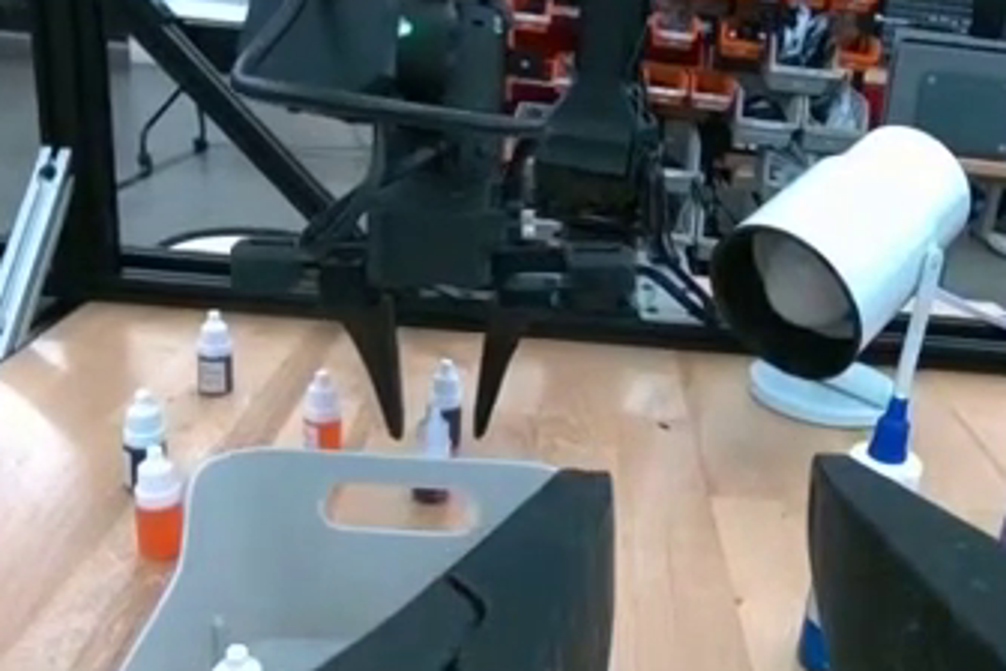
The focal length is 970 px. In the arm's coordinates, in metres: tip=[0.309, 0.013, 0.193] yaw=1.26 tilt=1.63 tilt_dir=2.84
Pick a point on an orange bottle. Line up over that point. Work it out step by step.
Orange bottle: at (321, 408)
Going straight down, the gripper lands: below the picture
Error right in the picture: about -0.150 m
Error up in the picture: about 0.359 m
Picture right, in the arm's axes = (cos(yaw), sin(yaw)) = (cos(1.26), sin(1.26)) = (0.306, 0.952)
Picture up, in the arm's axes = (-sin(yaw), cos(yaw)) = (-0.952, 0.306)
Move = error right * picture right + error up * picture up = -0.150 * (0.306, 0.952) + 0.359 * (-0.952, 0.306) = (-0.388, -0.033) m
Target = tip + move = (0.309, 0.013) + (-0.388, -0.033) = (-0.079, -0.020) m
Length of the move = sqrt((-0.388)^2 + (-0.033)^2) = 0.389 m
Already lined up (within 0.02 m)? 0.389 >= 0.02, so no
